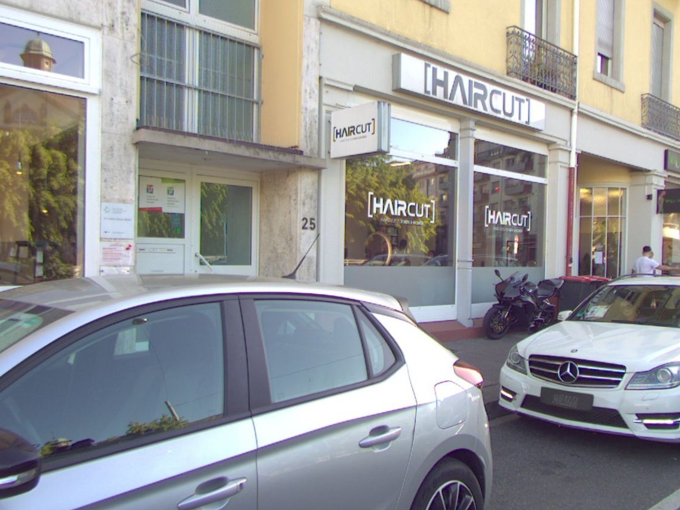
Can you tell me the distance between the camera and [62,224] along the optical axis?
7.12 metres

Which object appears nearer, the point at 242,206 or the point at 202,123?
the point at 202,123

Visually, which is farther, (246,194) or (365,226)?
(365,226)

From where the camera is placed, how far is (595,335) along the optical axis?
5.38m

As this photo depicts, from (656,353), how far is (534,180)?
7.72 m

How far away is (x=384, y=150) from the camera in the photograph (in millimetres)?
8955

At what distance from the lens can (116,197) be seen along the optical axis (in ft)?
20.1

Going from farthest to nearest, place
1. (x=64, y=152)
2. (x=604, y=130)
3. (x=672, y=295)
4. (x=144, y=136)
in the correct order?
(x=604, y=130)
(x=672, y=295)
(x=64, y=152)
(x=144, y=136)

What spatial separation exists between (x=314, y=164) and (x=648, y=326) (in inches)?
170

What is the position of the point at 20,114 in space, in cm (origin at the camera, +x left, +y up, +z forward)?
(461, 196, 857)

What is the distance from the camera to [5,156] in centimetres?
922

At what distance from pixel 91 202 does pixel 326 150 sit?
3202 mm

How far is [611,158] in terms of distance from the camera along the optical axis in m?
15.4

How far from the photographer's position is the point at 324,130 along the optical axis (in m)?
7.98

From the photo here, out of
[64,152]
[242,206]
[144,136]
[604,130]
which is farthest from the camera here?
[604,130]

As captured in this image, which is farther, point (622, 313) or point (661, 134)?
point (661, 134)

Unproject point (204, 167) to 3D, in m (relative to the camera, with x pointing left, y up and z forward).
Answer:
(1.77, 1.10, 7.75)

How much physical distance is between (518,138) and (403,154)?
3356 mm

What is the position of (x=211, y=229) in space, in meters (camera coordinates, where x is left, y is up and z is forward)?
(2.03, 0.39, 9.38)

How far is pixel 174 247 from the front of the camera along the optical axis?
24.5ft

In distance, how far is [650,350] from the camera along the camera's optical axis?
195 inches

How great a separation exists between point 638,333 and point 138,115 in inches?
212

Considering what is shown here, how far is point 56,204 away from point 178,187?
149 cm
